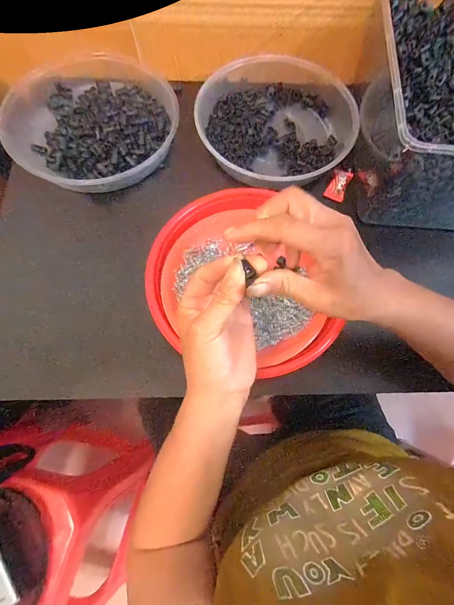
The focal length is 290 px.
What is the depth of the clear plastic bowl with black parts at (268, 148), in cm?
42.3
